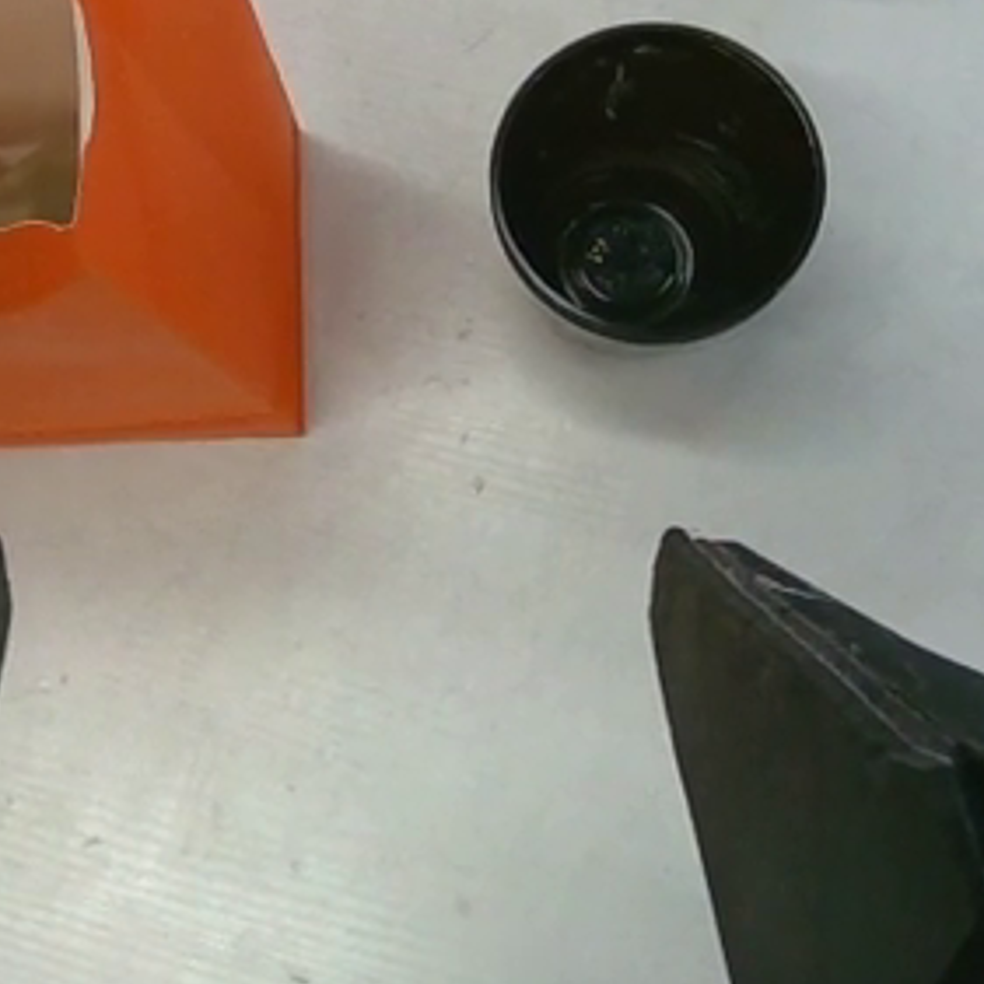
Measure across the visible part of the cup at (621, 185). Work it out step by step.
Real size ≈ 8.9 cm
Edge pixels: (492, 185), (824, 185)
Apparent size = 824 - 492 = 332 px
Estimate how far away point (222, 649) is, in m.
0.458
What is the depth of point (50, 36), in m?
0.386
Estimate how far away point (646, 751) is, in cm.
43.5
